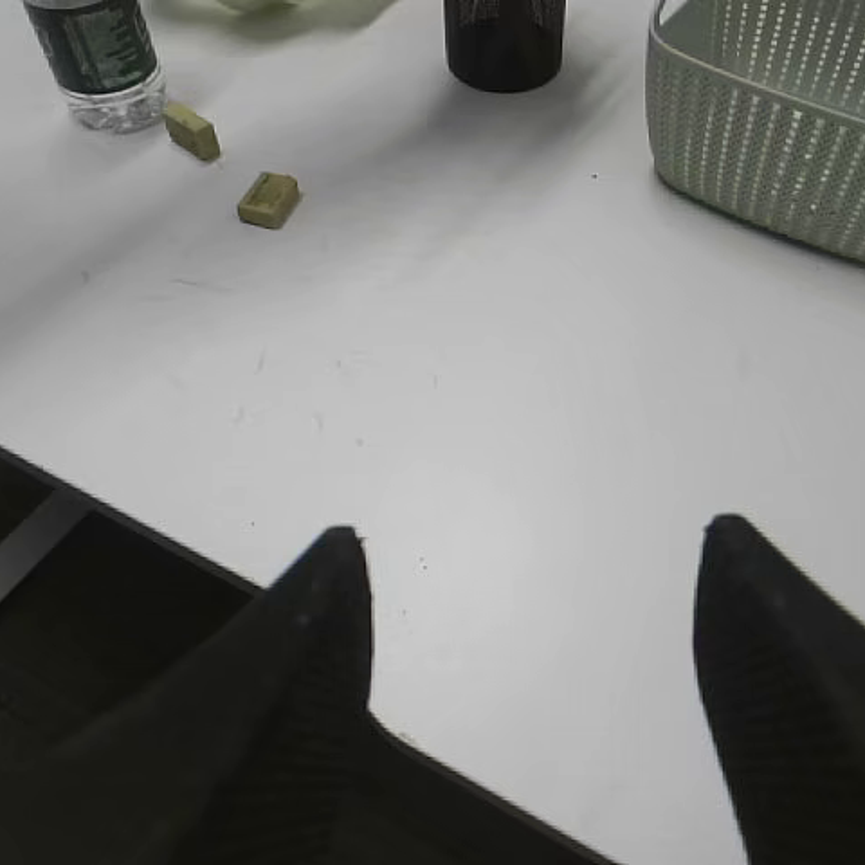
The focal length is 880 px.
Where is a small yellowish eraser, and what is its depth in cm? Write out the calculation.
Position in the image: (267, 206)
Endpoints: (254, 224), (287, 175)
Size in the image = sqrt((287 - 254)**2 + (224 - 175)**2) = 59 px
Physical size ~ 3.4 cm
Depth = focal length * physical size / size in the image = 880 * 3.4 / 59 = 50.7 cm
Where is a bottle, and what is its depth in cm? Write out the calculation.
Position in the image: (96, 40)
Endpoints: (54, 74), (151, 41)
Size in the image = sqrt((151 - 54)**2 + (74 - 41)**2) = 102 px
Physical size ~ 5.6 cm
Depth = focal length * physical size / size in the image = 880 * 5.6 / 102 = 48.3 cm
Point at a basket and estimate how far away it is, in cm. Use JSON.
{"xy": [856, 127], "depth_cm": 41.8}
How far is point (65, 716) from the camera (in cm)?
101.2
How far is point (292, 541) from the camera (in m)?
0.372
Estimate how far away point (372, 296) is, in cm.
45.9
